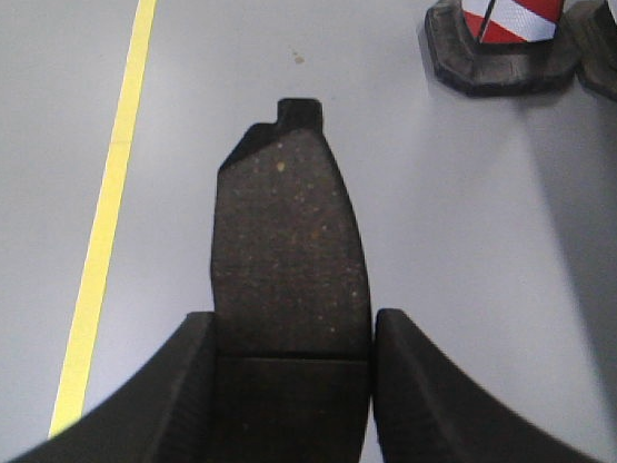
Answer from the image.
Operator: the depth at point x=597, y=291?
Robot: 123 cm from the camera.
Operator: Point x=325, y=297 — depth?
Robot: 11 cm from the camera.
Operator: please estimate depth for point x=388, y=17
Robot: I'd say 169 cm.
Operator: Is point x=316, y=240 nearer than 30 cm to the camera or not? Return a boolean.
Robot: true
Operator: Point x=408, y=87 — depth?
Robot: Somewhere near 155 cm.
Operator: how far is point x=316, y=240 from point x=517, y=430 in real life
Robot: Approximately 5 cm.
